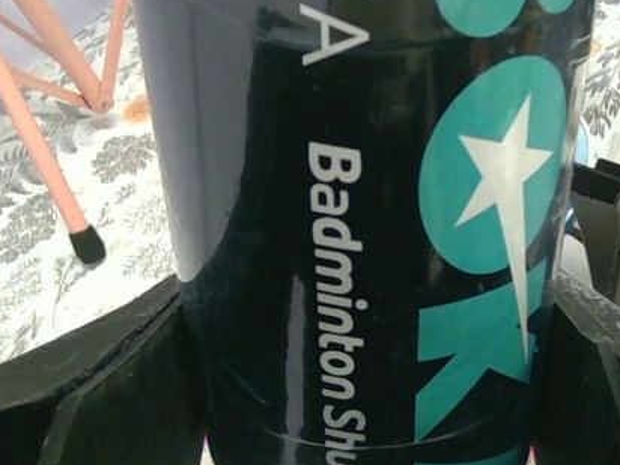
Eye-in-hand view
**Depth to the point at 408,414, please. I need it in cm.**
Approximately 9.3 cm.

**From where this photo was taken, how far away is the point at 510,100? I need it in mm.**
Maybe 72 mm.

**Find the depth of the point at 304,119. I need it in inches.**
The camera is 2.9 in from the point at 304,119.

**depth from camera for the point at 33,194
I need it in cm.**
Depth: 56.9 cm.

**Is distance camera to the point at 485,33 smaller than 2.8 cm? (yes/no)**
no

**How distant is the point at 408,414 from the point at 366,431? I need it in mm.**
I get 7 mm.

